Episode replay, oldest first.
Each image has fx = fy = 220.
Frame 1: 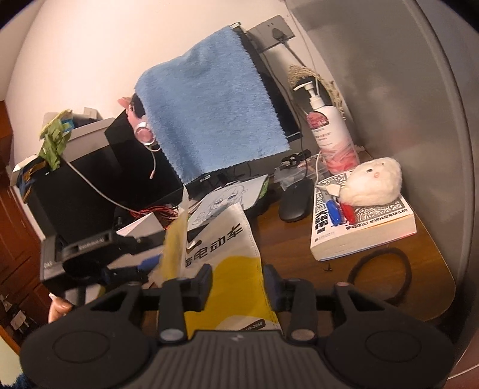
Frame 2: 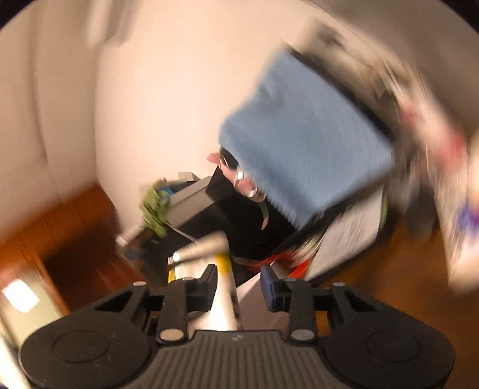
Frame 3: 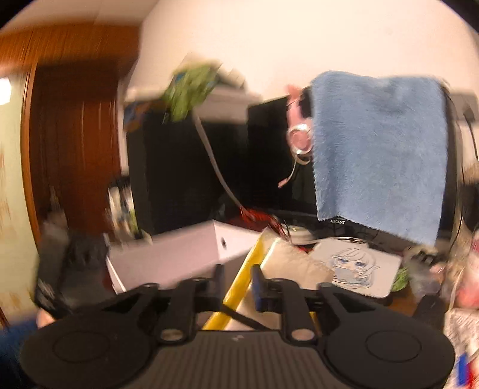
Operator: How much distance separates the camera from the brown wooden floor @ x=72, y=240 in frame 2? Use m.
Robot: I'd estimate 1.721m.
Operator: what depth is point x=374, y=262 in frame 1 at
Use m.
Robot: Somewhere near 0.190m.
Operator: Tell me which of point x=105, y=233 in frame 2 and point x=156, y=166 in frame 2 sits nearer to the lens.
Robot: Point x=156, y=166 in frame 2, it seems.
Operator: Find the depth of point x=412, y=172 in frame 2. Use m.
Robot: It's about 0.344m away.
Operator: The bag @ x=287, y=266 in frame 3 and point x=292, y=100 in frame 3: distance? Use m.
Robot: About 0.445m.
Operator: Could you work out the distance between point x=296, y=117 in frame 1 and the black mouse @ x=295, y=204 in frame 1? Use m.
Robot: The distance is about 0.258m.
